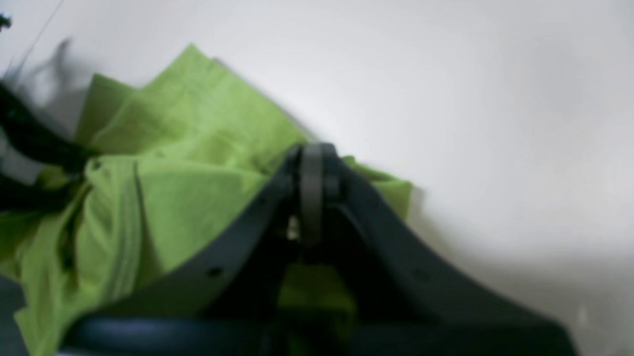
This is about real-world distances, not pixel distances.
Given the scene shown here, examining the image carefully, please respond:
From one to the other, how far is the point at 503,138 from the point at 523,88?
0.02 metres

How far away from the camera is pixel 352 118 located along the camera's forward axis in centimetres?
13.3

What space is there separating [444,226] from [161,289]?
11.0 centimetres

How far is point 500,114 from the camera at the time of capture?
0.374ft

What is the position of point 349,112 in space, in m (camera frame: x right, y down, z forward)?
(0.015, -0.032, 0.133)

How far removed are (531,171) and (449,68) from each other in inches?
2.17

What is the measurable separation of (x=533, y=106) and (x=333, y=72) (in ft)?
0.29

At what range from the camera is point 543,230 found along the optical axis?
10.9 centimetres

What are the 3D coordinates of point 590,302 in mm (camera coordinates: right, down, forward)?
(107, 49, 105)

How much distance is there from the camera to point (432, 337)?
0.124 feet

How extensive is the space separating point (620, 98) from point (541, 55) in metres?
0.03

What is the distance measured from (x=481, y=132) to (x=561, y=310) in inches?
3.09

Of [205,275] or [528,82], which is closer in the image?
[205,275]

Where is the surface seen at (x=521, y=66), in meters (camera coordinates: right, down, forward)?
(0.085, -0.047, 0.112)

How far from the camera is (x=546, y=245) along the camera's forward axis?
0.11m

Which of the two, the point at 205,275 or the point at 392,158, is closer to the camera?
the point at 205,275

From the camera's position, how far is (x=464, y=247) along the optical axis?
11.8 cm

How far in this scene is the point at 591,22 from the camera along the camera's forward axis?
106 millimetres

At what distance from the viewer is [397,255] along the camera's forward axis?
0.06 m

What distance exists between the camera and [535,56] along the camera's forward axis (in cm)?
11.1
